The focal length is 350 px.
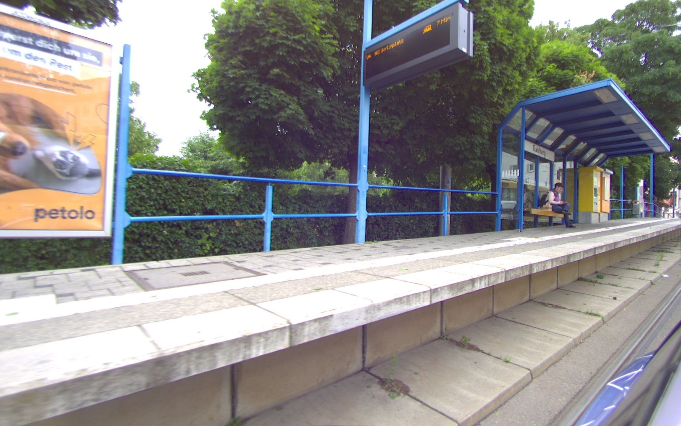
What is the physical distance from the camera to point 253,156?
753 cm

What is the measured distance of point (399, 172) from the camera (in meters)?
10.8

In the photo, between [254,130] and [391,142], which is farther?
[391,142]

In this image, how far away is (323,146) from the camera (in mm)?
7689

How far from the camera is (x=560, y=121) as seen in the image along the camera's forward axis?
390 inches

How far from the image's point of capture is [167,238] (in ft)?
20.7

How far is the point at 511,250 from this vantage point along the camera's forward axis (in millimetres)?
4427

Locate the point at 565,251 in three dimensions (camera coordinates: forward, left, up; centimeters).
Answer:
(436, -284, -50)

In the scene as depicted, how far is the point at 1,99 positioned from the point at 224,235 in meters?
4.35

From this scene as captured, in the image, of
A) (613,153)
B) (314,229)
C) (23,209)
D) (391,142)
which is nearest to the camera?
(23,209)

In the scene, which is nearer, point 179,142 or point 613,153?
point 179,142

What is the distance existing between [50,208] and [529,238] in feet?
21.8

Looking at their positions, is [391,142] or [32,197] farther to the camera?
[391,142]

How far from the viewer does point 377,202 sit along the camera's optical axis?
1023cm

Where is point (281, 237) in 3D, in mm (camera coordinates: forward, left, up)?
(8318, 1293, -640)

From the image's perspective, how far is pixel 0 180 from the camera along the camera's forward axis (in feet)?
9.52

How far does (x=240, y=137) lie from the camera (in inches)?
260

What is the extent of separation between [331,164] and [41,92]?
295 inches

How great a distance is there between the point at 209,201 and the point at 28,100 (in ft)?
12.4

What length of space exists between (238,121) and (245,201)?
1699 millimetres

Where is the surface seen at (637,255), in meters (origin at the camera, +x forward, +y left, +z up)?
(9.96, -8.52, -1.26)

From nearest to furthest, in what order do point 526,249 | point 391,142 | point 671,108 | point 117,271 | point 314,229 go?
point 526,249, point 117,271, point 391,142, point 314,229, point 671,108

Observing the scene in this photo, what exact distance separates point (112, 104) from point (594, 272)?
8977 millimetres
